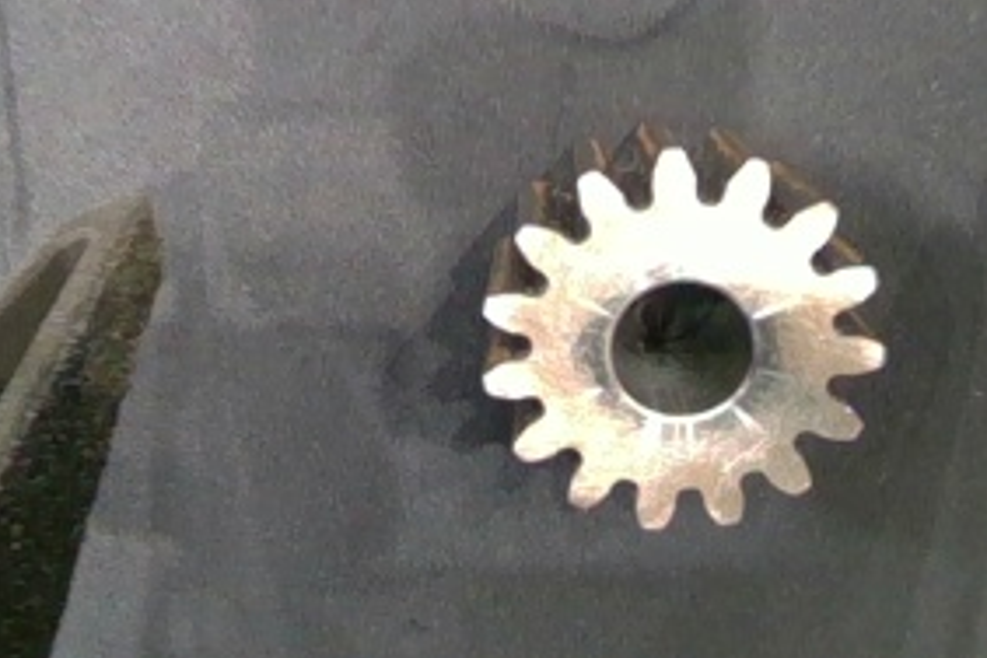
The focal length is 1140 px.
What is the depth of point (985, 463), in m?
0.147
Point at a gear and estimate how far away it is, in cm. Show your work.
Position in the image: (670, 306)
Edge pixels: (495, 327), (862, 327)
Span in the image = 862 − 495 = 367 px
True span ≈ 3.9 cm
Depth = focal length × true span ÷ span in the image = 1140 × 3.9 ÷ 367 = 12.1 cm
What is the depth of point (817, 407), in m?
0.119
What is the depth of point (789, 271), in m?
0.115
